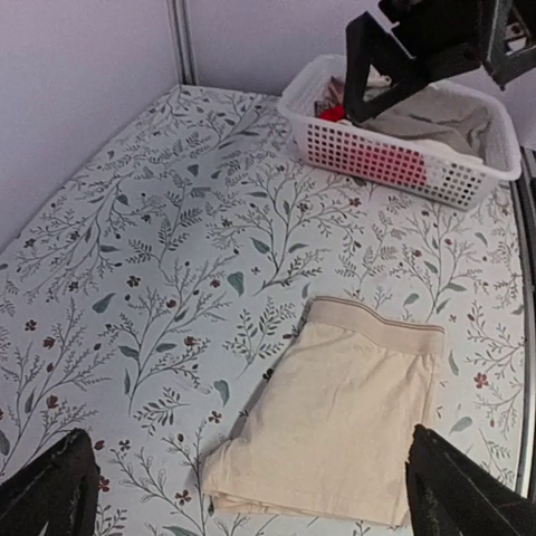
<question>If the gripper sweeps from the far right of the camera view to the far left, does it pass the waistband @ (414, 340) after or before passing its current position?</question>
<answer>before</answer>
<question>To bring the waistband @ (414, 340) and the gripper together by moving only the waistband @ (414, 340), which way should it go in the camera view: right or left?</question>
<answer>left</answer>
